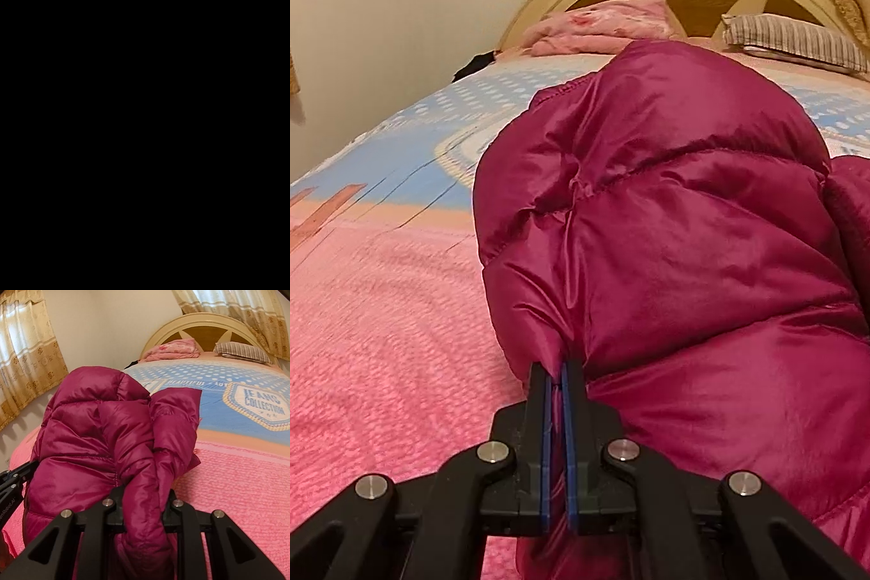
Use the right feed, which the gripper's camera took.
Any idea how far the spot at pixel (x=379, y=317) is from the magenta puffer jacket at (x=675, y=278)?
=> roughly 27.4 cm
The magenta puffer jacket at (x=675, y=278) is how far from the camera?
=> Somewhere near 11.7 cm.
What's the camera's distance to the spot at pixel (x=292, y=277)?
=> About 35.0 cm.
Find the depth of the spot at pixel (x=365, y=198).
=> Approximately 47.8 cm.
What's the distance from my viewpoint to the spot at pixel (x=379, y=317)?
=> Approximately 30.3 cm.
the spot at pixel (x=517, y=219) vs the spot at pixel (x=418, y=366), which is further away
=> The spot at pixel (x=418, y=366) is further away.
